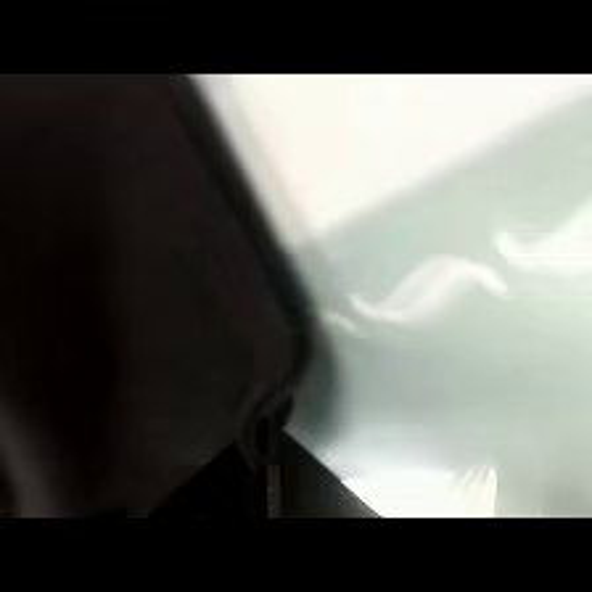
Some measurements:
Query: Camera distance of pixel [326, 484]?
[a] 5.8 in
[b] 2.9 in
Result: [a]
